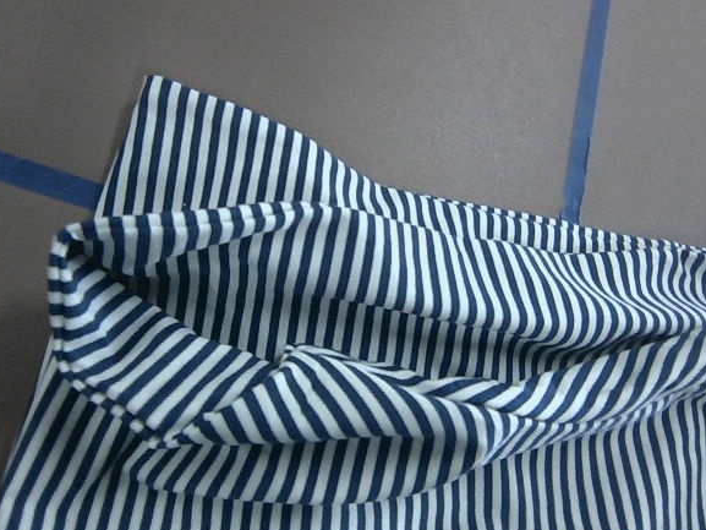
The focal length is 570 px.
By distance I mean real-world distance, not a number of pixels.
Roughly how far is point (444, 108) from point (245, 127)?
0.09m

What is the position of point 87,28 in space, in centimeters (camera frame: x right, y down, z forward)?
(-9.8, -8.7, 20.5)

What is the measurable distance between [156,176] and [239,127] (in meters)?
0.03

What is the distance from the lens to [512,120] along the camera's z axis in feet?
0.80

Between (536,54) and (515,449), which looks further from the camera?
(536,54)

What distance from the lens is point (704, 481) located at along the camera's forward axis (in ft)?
0.77

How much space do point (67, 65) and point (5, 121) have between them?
0.098ft

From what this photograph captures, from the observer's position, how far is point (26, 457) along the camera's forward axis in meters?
0.17

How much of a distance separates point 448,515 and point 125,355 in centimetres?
12.5

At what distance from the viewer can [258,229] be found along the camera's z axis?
18.8 centimetres

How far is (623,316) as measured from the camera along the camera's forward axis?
0.741 ft

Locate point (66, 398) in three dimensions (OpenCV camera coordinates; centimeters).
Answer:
(-9.0, 4.2, 17.7)

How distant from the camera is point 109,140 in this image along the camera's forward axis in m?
0.20

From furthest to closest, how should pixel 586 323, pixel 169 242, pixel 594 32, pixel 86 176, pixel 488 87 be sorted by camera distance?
pixel 594 32, pixel 488 87, pixel 586 323, pixel 86 176, pixel 169 242

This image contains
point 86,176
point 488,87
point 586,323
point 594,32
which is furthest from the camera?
point 594,32

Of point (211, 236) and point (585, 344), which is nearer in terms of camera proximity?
point (211, 236)

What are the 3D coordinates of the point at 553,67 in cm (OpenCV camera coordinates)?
(9.0, -8.8, 25.6)

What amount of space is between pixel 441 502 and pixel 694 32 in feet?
0.84

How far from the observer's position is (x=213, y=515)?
0.600 ft

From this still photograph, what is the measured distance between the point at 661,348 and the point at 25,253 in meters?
0.24

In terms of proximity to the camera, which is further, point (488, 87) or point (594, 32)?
point (594, 32)

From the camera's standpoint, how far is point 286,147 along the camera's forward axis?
0.21m

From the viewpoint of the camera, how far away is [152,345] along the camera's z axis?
0.570ft
